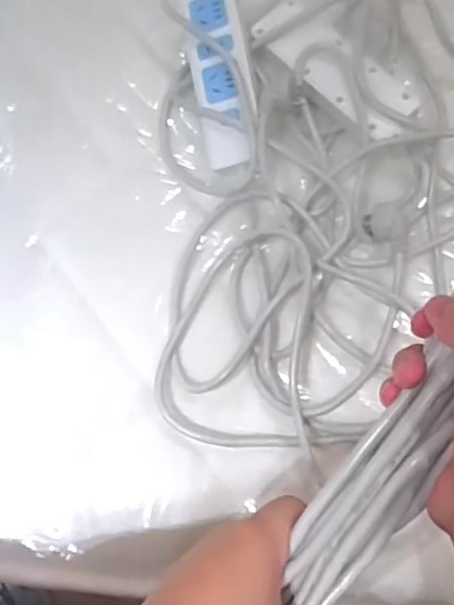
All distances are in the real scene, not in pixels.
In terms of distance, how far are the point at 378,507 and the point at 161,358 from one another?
0.267 m

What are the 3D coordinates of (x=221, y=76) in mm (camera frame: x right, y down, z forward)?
(-5, -203, 549)

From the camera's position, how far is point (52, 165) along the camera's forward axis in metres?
0.572

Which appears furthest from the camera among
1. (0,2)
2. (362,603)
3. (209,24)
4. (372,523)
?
(0,2)

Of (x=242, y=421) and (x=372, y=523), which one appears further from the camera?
(x=242, y=421)

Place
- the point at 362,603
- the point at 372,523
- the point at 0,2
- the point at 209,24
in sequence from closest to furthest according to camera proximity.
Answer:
1. the point at 372,523
2. the point at 362,603
3. the point at 209,24
4. the point at 0,2

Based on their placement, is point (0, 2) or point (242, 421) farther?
point (0, 2)

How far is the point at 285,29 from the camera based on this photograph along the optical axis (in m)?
0.574

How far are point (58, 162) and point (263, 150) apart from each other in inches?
7.75

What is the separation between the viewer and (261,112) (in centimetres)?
53.9

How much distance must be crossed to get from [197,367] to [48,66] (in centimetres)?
32.9

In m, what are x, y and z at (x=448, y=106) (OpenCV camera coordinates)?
(0.213, -0.187, 0.584)

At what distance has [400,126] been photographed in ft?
1.734

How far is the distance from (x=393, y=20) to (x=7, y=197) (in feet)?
1.311

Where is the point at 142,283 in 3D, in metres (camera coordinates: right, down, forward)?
(-0.076, -0.017, 0.548)

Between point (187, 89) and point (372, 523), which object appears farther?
point (187, 89)

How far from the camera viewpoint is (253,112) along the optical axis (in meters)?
0.534

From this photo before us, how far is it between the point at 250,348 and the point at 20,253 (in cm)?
22.8

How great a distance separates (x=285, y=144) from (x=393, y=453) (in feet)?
1.166

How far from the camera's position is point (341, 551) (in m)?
0.300

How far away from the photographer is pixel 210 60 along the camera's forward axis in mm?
549

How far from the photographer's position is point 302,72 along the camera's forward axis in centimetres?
55.3

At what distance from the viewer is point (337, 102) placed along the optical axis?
544mm
